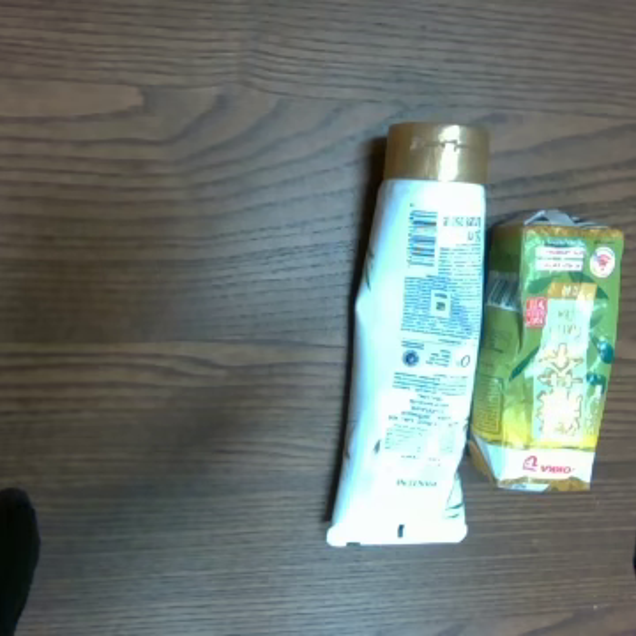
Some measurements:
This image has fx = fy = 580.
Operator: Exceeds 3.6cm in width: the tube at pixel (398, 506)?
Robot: Yes
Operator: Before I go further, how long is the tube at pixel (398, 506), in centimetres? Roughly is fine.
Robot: Around 20cm, longest side.
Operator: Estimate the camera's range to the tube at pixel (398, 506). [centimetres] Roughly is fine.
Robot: Roughly 29cm.
